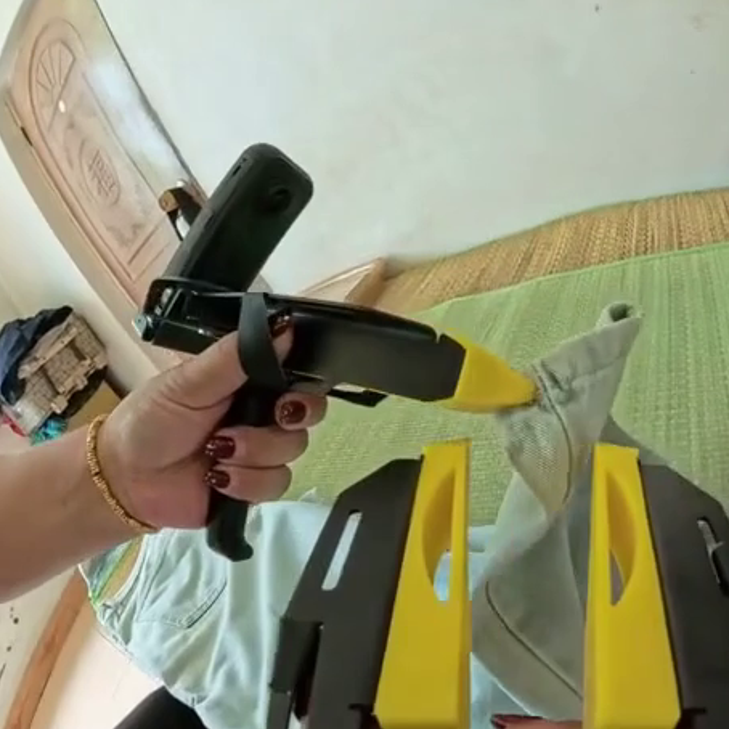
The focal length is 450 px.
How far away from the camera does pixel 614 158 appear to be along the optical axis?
2.671 ft

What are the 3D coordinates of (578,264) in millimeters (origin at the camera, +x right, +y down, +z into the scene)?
(361, -190, 732)

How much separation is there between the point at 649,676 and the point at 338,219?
128.4 cm

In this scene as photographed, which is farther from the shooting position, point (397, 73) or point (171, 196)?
point (171, 196)

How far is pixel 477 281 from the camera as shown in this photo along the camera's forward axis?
2.940ft

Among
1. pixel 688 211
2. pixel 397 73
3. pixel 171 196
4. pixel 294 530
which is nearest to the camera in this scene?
pixel 294 530

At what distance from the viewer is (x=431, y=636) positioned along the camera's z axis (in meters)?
0.064

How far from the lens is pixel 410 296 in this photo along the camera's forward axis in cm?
104.3

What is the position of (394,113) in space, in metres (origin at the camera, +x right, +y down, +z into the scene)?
(0.030, -0.581, 1.003)

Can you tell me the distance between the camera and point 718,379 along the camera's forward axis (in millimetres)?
362

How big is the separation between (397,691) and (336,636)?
15 mm

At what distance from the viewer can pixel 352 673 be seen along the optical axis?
0.061m

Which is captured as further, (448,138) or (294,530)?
(448,138)

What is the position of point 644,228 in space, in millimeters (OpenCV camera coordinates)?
(489, -276, 715)

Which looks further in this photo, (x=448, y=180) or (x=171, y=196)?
(x=171, y=196)

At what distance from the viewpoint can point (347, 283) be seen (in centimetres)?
118.5

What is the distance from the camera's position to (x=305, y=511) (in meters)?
0.513

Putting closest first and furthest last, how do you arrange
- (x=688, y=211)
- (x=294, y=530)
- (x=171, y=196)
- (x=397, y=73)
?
(x=294, y=530) < (x=688, y=211) < (x=397, y=73) < (x=171, y=196)

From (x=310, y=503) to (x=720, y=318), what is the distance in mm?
545

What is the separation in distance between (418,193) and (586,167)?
15.89 inches

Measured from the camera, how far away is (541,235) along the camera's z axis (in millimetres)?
919

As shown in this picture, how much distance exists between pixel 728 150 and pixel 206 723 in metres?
1.233

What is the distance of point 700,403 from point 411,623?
427 millimetres
